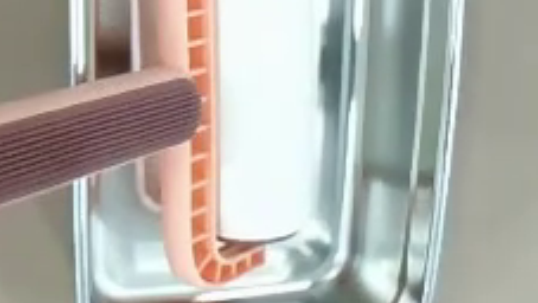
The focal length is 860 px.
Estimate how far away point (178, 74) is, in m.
0.254
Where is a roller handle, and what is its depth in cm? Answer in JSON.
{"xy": [29, 152], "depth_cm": 21.4}
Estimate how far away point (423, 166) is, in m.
0.289
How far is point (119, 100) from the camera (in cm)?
23.5
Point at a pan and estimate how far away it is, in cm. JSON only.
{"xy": [430, 46], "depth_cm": 28.1}
